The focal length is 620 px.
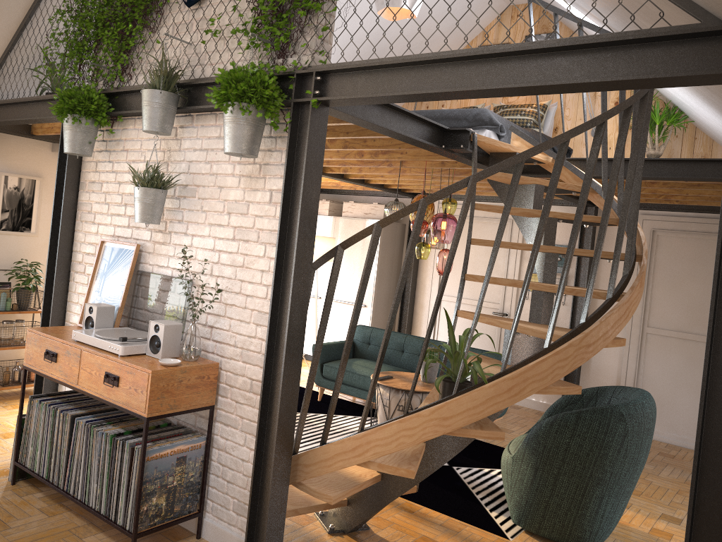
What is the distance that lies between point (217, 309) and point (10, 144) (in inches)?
147

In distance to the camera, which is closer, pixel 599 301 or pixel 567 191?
pixel 567 191

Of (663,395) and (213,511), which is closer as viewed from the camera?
(213,511)

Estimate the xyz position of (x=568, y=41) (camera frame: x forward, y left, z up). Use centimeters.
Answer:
(229, -76, 74)

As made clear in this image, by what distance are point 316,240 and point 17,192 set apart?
2.99m

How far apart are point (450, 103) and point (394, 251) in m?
2.04

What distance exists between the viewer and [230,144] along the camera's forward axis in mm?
3102

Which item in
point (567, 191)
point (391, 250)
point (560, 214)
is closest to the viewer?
point (560, 214)

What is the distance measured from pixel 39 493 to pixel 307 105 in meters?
2.80

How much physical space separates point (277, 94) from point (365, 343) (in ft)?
13.7

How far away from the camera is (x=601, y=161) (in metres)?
4.65

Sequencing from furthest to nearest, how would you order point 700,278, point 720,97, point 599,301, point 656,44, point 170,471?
1. point 599,301
2. point 700,278
3. point 720,97
4. point 170,471
5. point 656,44

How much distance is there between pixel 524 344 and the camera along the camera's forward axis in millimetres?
3485

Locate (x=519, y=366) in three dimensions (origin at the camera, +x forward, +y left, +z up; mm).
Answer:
(2964, -754, -579)

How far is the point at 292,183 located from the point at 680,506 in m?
3.83

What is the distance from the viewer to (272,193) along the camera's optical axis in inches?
129

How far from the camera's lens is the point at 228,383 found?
339 centimetres

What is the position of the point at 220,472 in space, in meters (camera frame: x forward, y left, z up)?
(3.38, 0.76, -1.23)

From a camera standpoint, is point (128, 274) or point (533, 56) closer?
point (533, 56)

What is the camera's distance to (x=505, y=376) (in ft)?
9.52

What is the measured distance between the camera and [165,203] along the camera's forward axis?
3.81 m

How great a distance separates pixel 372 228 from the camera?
310 centimetres

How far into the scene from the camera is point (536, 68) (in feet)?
7.92
